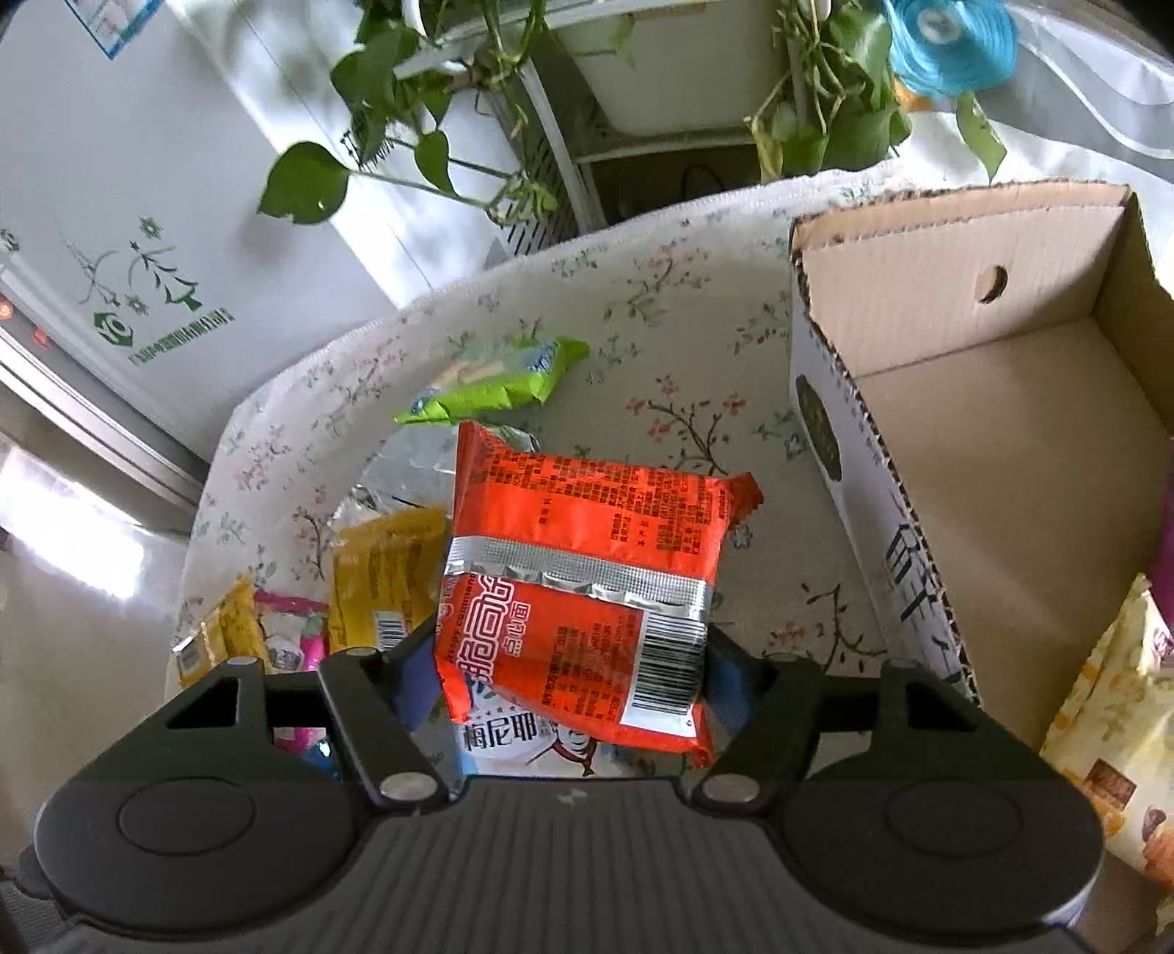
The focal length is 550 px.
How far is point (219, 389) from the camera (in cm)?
47.0
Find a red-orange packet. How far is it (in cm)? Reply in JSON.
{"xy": [580, 571], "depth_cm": 12.5}
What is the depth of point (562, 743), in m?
0.16
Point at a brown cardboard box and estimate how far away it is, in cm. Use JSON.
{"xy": [984, 346], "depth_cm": 17.9}
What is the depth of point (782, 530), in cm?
19.3
